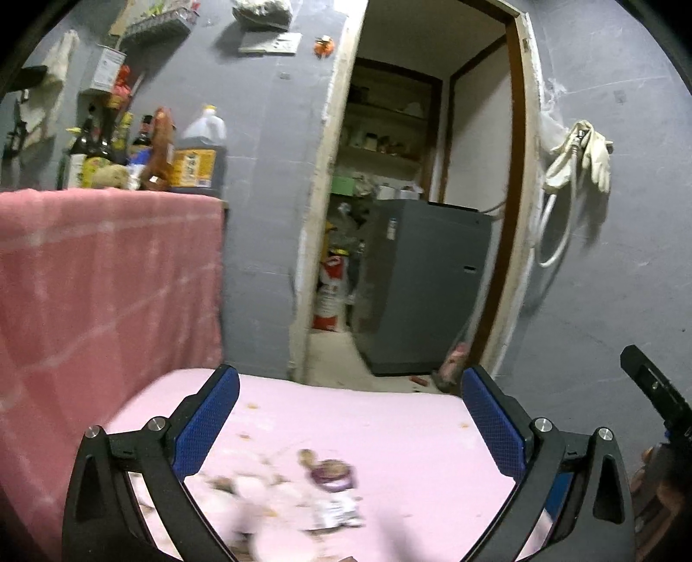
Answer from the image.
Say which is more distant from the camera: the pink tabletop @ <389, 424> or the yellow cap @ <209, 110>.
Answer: yellow cap
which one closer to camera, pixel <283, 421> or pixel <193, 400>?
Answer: pixel <193, 400>
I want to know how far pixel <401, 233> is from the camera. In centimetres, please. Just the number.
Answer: 105.8
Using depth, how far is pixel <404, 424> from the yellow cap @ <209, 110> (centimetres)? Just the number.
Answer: 76.9
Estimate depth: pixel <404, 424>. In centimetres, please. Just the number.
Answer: 29.9
